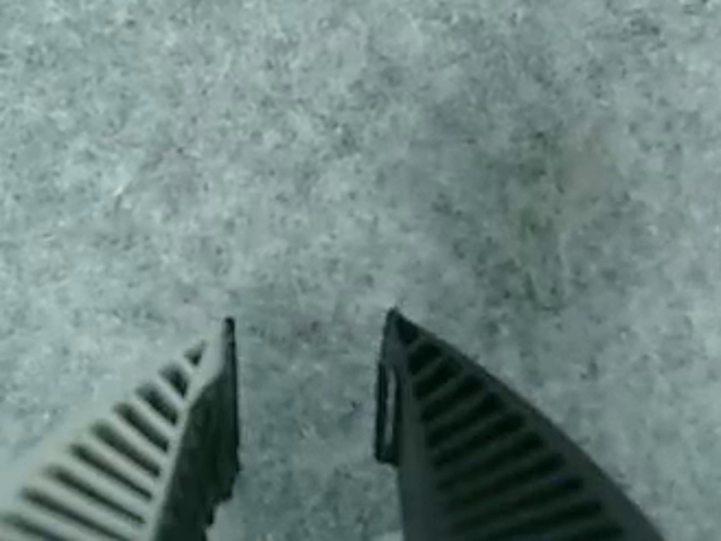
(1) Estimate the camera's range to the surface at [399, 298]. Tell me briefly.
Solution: Estimated at 14.9 cm.
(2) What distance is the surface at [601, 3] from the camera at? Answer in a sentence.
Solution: It's about 15.5 cm away.
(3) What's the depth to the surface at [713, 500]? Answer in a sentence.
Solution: That's 16.1 cm.
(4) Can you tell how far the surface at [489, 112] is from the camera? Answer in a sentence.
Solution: It's 15.2 cm away.
